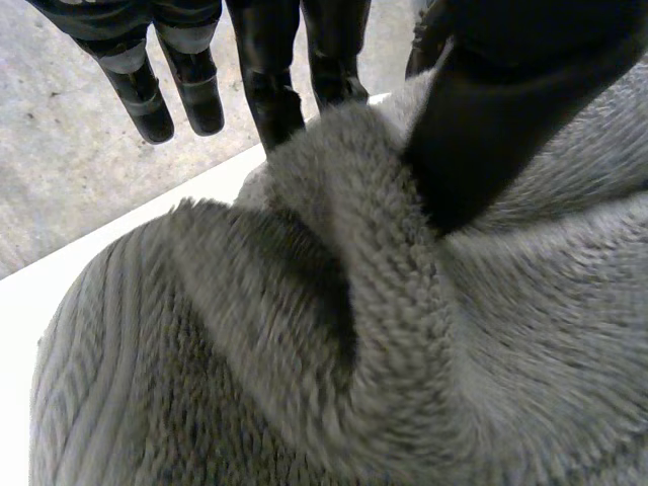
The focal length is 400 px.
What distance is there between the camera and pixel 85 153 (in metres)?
0.513

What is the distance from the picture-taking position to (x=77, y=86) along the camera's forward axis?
19.75 inches

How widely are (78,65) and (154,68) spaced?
0.103 metres

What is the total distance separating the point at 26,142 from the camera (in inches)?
18.30

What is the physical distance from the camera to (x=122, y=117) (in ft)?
1.791

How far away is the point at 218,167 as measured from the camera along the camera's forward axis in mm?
649

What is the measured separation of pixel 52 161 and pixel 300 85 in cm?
48.5

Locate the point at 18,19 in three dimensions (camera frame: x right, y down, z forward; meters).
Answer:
(-0.351, -0.260, 0.454)

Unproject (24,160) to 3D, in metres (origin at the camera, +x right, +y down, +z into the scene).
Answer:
(-0.354, -0.101, 0.464)

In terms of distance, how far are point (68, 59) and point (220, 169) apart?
23.5 centimetres

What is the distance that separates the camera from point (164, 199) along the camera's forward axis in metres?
0.560

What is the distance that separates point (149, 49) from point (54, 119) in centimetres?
17.4

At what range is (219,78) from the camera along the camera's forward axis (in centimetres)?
66.1

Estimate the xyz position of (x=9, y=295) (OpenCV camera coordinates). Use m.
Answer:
(-0.316, 0.049, 0.395)

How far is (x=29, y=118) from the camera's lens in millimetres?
466

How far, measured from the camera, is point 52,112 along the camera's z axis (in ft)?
1.583

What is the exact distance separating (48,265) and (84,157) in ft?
0.500

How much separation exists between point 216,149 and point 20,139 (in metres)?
0.269
